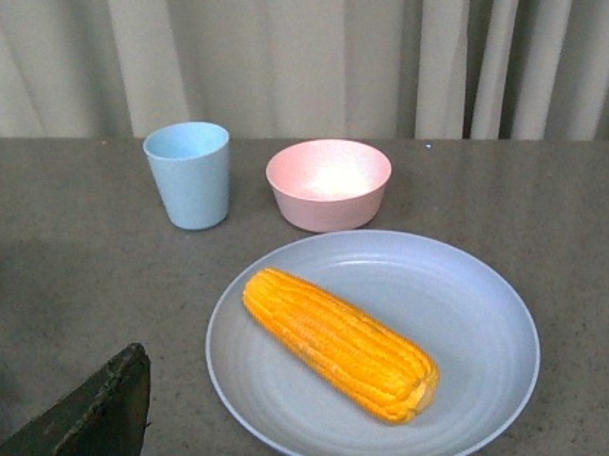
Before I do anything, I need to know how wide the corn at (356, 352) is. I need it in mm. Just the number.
49
